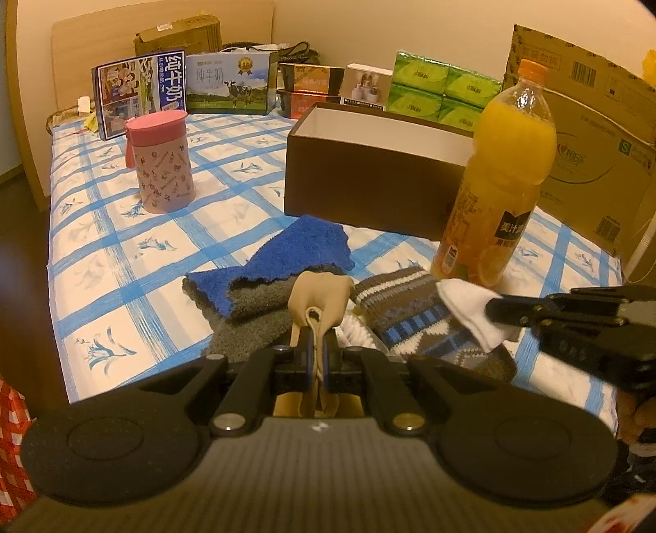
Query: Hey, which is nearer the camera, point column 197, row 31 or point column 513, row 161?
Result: point column 513, row 161
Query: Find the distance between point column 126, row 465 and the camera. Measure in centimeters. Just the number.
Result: 3.8
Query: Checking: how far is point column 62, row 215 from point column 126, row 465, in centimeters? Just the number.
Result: 54.2
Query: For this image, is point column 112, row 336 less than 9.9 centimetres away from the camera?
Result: no
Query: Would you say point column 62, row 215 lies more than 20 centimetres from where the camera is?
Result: yes
